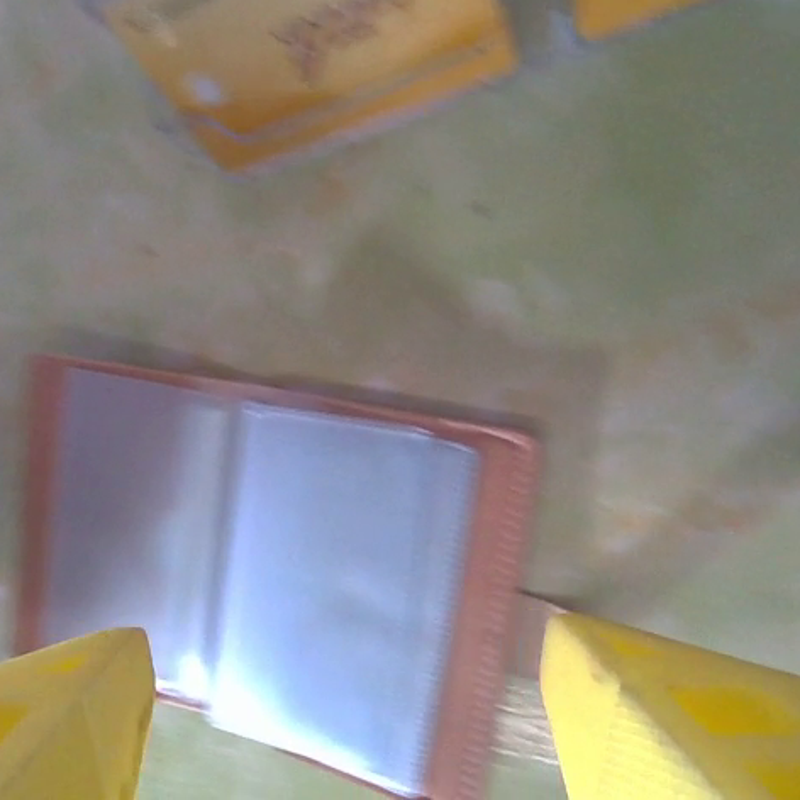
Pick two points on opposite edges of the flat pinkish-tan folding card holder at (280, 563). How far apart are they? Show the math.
Physical size ≈ 10.9 cm
Edges: (238, 734), (293, 386)
Size in pixels = √((293 - 238)² + (734 - 386)²) = 352 px
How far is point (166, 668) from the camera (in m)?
0.207
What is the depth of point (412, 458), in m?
0.170
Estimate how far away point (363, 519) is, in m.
0.175
